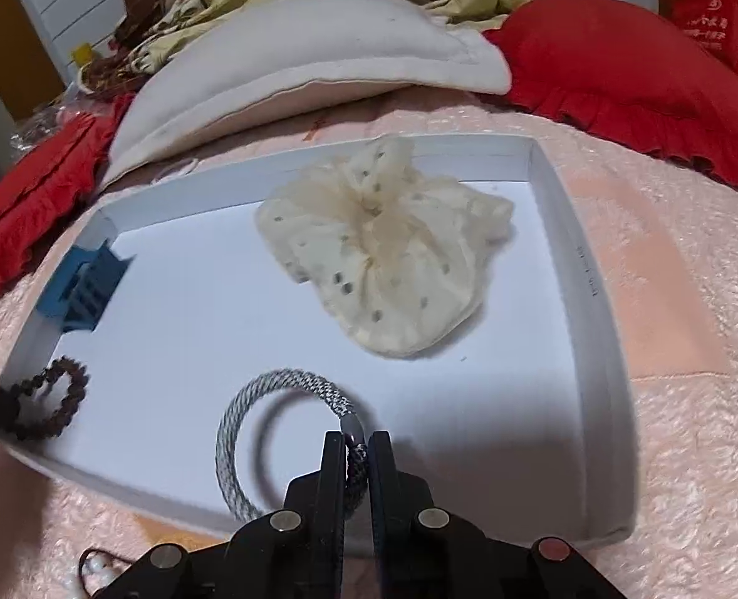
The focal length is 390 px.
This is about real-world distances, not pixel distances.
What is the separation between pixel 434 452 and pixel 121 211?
305 mm

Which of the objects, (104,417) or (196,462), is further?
(104,417)

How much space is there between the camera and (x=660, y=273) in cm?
16.4

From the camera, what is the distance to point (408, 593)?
0.197 ft

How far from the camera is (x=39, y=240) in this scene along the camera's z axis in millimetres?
297

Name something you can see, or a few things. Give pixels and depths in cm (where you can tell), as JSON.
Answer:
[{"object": "shallow white tray", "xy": [592, 303], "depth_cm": 13.7}, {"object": "grey braided hair tie", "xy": [240, 410]}, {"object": "cream scrunchie", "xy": [388, 253], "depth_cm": 16.1}]

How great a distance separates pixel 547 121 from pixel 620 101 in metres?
0.075

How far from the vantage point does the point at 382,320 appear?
155 millimetres

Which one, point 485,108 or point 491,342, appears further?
point 485,108

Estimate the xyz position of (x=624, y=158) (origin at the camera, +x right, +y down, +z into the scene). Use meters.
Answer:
(0.193, -0.112, 0.232)

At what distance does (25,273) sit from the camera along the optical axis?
12.39 inches

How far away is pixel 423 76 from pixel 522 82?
0.323ft

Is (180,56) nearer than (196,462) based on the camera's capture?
No

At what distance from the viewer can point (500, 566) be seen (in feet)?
0.204

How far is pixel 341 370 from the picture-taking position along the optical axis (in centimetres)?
16.1

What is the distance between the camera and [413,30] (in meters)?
0.263

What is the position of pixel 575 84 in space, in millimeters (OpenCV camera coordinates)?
(180, -193, 265)

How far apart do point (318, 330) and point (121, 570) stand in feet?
0.493
